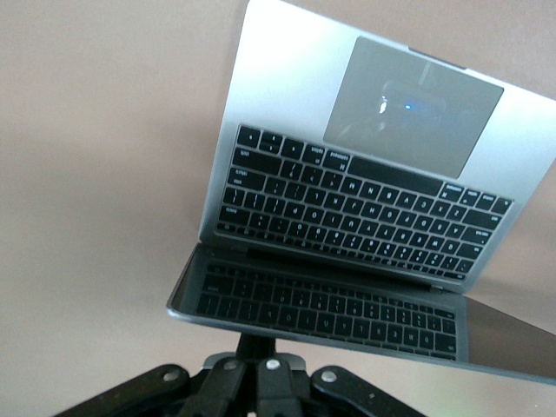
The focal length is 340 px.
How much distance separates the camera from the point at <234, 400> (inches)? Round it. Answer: It's 4 inches away.
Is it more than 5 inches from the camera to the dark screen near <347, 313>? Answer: Yep
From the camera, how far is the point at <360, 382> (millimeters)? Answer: The point at <360, 382> sits about 107 millimeters away.
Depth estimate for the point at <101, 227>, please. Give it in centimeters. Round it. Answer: About 31 centimeters.
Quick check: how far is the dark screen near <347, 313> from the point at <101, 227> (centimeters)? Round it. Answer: That's roughly 23 centimeters.
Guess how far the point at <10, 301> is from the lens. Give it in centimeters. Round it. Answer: Roughly 34 centimeters.
